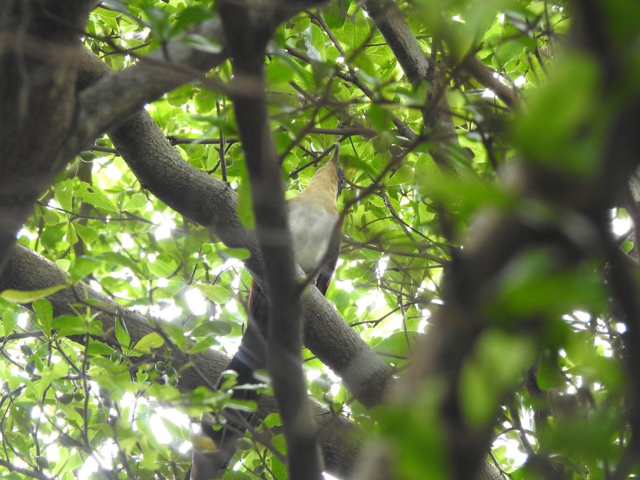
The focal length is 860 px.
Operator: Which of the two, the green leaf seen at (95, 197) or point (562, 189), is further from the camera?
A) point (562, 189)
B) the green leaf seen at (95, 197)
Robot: B) the green leaf seen at (95, 197)
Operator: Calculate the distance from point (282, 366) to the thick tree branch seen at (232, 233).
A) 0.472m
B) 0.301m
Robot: B) 0.301m
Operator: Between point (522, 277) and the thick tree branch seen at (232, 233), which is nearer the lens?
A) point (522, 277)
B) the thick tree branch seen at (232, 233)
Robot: A) point (522, 277)
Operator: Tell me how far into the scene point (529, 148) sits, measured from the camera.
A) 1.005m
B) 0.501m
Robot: B) 0.501m
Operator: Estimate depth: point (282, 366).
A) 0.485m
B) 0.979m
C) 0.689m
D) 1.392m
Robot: C) 0.689m
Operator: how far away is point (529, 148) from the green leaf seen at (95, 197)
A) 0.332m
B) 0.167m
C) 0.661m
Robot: C) 0.661m
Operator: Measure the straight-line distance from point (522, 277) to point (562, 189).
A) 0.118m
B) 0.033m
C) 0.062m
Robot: C) 0.062m
